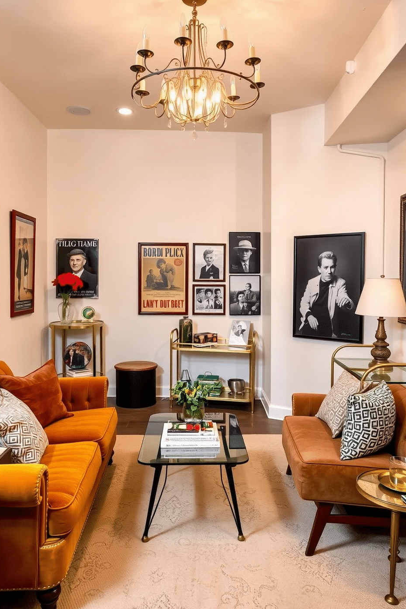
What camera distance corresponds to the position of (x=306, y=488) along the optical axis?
2380 mm

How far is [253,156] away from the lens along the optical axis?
5346mm

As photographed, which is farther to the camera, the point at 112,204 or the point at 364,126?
the point at 112,204

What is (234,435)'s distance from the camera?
291cm

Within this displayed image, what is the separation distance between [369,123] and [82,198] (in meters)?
3.25

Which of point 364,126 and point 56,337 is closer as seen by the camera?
point 364,126

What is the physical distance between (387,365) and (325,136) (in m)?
2.69

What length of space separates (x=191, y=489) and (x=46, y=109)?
393cm

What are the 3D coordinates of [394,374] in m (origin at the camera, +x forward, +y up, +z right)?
(3.12, -0.48, 1.32)

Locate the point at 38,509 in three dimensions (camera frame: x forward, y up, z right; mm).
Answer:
(1861, -847, -680)

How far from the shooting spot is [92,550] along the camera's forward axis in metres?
2.40

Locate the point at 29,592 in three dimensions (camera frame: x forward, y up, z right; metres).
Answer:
(2.09, -1.34, -0.80)

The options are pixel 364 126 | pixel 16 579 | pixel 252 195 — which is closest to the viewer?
pixel 16 579

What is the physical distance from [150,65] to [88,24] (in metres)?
0.72

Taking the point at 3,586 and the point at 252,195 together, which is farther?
the point at 252,195

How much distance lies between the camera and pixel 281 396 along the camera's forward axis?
15.5 feet

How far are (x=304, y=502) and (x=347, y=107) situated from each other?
9.80 feet

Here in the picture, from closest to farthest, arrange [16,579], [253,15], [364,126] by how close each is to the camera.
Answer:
[16,579] < [253,15] < [364,126]

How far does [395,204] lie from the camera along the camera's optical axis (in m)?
4.00

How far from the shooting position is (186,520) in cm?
271

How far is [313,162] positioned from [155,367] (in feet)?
9.10

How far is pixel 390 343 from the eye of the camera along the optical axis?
13.4 feet

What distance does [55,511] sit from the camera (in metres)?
1.95
